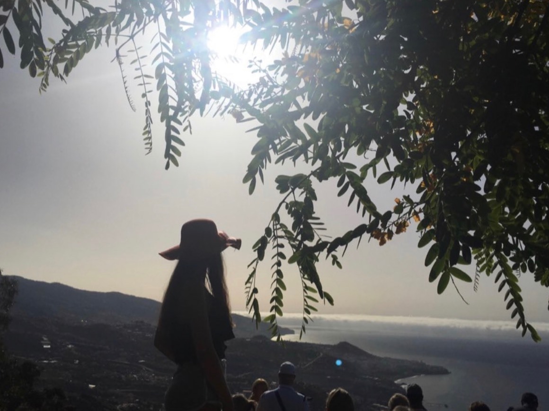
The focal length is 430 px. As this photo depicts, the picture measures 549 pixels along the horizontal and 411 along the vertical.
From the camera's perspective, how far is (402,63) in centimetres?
278

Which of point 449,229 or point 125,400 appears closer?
point 449,229

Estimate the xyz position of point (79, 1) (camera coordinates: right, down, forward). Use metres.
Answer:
(-1.32, -1.38, 2.94)

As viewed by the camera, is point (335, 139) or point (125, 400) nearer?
point (335, 139)

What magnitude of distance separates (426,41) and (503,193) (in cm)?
99

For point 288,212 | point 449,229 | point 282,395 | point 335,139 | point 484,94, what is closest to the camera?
point 449,229

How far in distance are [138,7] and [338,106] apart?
1.51 m

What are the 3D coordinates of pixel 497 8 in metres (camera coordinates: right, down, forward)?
(1.74, -1.53, 3.35)

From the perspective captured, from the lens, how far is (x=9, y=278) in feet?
90.9

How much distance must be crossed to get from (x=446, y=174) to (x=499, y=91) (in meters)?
0.57

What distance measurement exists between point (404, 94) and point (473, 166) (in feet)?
3.91

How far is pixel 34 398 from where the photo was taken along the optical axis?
23591mm

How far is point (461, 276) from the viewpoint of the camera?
7.46ft

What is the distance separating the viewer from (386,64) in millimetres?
2651

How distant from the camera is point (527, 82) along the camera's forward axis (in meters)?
2.26

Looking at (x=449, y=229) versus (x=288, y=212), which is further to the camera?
(x=288, y=212)

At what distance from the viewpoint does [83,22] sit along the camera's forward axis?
2911 mm

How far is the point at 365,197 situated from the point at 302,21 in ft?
4.54

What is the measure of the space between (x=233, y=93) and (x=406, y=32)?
123 centimetres

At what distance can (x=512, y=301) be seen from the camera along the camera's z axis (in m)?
3.14

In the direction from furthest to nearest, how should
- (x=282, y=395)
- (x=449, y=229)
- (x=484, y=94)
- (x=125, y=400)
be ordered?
(x=125, y=400) → (x=282, y=395) → (x=484, y=94) → (x=449, y=229)

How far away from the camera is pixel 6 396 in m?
19.6

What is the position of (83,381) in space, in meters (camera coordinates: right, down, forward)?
(-35.08, 32.39, 79.60)
